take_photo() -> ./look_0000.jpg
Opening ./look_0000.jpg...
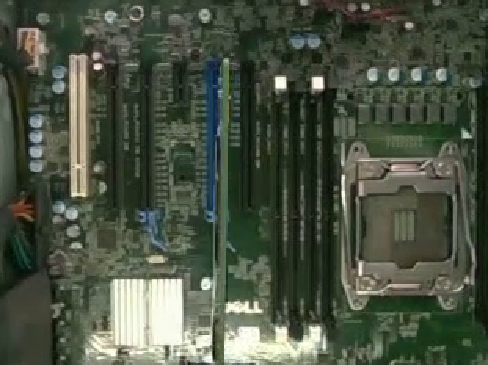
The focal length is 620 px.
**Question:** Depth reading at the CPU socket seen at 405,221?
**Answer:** 39.3 centimetres

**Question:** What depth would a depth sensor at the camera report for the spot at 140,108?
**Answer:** 37.6 centimetres

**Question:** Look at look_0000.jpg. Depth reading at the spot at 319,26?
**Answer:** 38.4 centimetres

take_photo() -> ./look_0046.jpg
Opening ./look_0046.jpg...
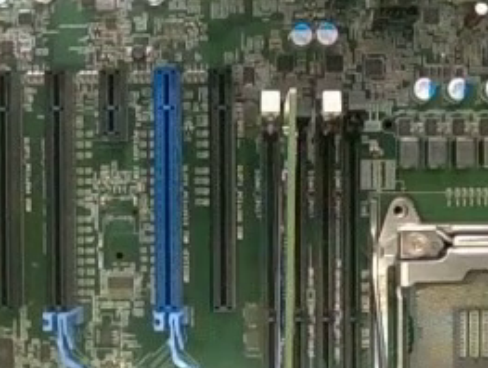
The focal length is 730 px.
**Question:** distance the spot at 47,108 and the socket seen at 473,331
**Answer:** 18.4 centimetres

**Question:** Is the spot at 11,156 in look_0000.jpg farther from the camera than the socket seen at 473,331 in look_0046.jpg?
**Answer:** Yes

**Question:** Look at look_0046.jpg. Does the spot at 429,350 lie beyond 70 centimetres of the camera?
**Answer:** No

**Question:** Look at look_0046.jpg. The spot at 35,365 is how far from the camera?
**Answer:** 28.3 centimetres

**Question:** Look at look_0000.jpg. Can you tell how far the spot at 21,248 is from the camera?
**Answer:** 34.7 centimetres

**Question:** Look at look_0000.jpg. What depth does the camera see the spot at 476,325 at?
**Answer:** 40.1 centimetres

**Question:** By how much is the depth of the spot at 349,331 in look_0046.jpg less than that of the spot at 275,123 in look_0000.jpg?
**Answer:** 10.4 centimetres

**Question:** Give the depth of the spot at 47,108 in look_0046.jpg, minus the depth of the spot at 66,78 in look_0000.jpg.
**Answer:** -9.2 centimetres

